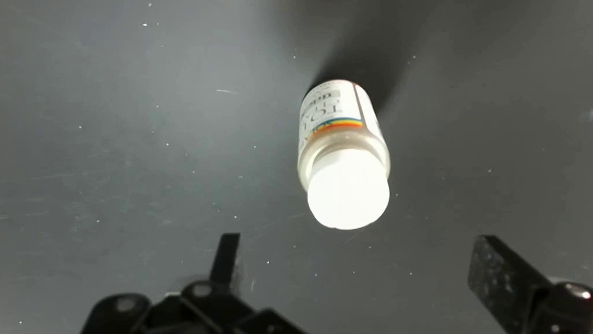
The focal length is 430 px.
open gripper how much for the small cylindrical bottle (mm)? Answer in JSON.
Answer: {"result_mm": 48}
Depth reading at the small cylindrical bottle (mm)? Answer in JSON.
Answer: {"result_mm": 212}
